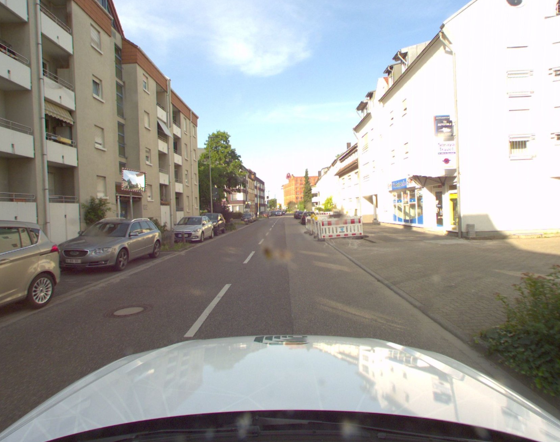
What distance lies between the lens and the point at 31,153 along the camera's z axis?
13.1 meters

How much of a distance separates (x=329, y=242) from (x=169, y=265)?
7669 mm

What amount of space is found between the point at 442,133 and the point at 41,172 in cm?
1743

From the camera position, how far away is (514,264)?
8.01 meters

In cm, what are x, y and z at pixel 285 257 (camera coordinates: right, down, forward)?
(17, 122, 1111)

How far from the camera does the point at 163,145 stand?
27906mm

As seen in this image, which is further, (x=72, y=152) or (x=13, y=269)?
(x=72, y=152)

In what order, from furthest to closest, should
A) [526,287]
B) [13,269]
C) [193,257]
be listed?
[193,257], [13,269], [526,287]

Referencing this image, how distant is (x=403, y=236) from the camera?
16.2m

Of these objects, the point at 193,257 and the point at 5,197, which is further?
the point at 5,197

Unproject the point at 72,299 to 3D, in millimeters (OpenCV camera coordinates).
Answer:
(-4117, 1537, 6471)

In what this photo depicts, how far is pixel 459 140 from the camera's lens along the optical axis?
14302 mm

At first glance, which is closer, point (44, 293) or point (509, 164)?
point (44, 293)

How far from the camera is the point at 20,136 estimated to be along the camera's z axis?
495 inches

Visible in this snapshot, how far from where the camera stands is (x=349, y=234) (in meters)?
17.2

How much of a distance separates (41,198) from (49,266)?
9756mm

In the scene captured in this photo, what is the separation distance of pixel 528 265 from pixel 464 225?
6.95 meters

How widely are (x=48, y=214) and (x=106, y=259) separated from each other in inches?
300

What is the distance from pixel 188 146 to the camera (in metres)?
35.4

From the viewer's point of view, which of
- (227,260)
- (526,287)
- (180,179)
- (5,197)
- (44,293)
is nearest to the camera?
(526,287)

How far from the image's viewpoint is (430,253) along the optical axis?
1066 cm

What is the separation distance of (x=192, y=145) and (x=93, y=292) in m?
32.3

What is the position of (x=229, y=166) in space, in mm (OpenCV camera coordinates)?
(-9516, -10175, 61050)
